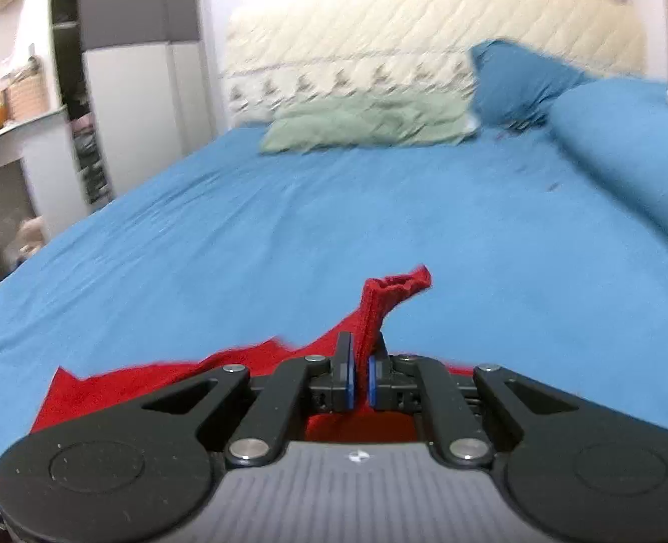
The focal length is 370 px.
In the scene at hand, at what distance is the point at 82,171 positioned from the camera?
0.974 m

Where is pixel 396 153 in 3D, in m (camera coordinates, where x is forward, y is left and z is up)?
(0.946, -0.163, 0.312)

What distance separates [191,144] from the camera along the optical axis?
149.0 cm

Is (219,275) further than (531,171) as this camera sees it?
No

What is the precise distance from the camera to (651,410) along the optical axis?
0.202 meters

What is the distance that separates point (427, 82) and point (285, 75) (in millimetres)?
541

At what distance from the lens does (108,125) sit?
106.6 cm

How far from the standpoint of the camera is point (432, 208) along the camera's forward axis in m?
0.621

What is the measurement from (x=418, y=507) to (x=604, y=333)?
0.349 m

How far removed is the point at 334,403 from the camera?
9.6 centimetres

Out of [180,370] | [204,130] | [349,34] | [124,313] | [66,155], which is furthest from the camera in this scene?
[204,130]

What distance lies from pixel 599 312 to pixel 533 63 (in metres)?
1.077

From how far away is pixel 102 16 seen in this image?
926 mm

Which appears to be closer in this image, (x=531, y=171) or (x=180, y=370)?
(x=180, y=370)

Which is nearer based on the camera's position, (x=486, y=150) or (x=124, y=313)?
(x=124, y=313)

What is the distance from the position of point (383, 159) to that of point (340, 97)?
0.511 metres

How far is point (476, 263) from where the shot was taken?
448mm

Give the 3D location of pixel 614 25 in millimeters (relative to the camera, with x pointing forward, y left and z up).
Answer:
(890, -1061, 948)

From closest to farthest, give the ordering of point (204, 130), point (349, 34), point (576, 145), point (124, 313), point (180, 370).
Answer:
point (180, 370)
point (124, 313)
point (576, 145)
point (349, 34)
point (204, 130)

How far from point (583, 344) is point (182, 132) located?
1585 mm

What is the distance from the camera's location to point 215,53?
1.436 meters

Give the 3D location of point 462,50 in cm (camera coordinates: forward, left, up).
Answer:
(111.1, -44.6, 78.8)

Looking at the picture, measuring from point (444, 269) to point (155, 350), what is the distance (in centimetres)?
35.9
